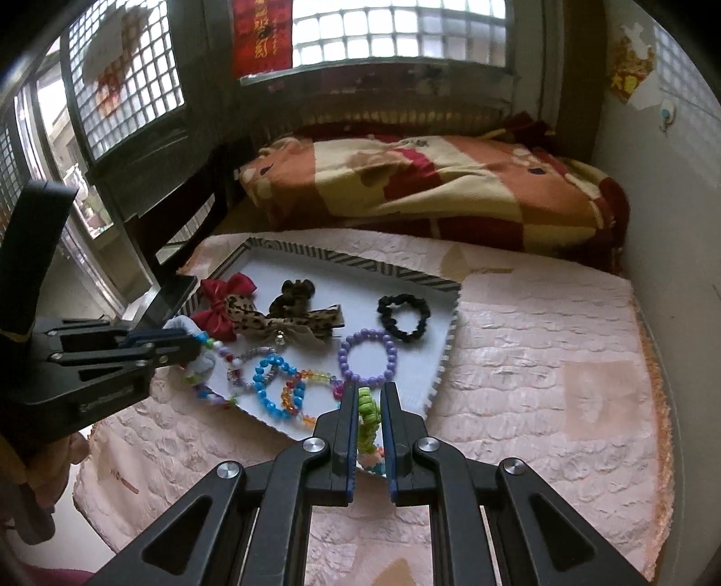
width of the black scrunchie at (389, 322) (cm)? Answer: 5.6 centimetres
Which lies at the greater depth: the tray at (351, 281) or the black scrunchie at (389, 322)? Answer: the tray
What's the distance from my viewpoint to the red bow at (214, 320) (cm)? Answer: 31.9 centimetres
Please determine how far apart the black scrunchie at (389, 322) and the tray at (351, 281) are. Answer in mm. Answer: 85 millimetres
